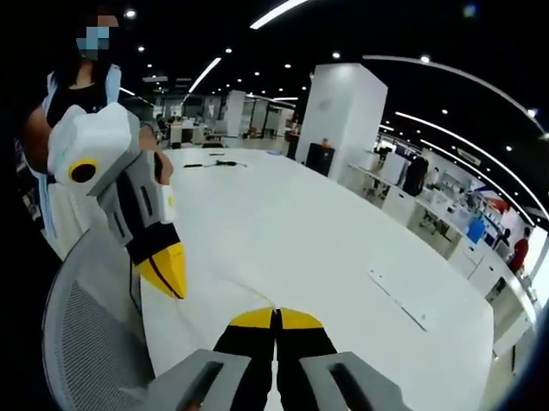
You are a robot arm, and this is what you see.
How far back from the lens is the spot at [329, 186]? 46.3 in.
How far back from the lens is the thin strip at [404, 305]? 14.4 in.
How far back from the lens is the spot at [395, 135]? 191.6 in.
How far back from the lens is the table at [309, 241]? 22.5 in.
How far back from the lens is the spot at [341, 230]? 26.5 in.
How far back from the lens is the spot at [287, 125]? 221.1 in.
